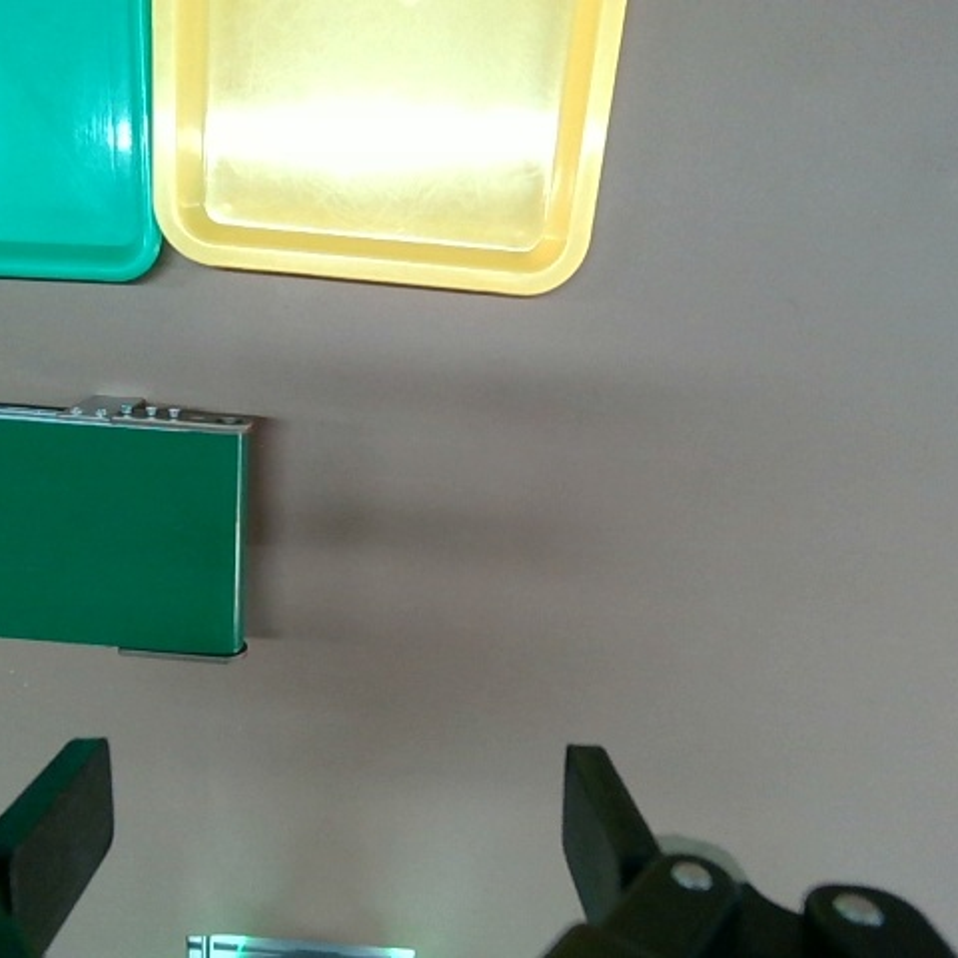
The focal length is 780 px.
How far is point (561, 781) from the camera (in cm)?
61.2
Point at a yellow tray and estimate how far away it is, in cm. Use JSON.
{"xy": [388, 140], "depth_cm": 47.5}
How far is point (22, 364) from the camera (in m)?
0.522
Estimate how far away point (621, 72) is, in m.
0.462
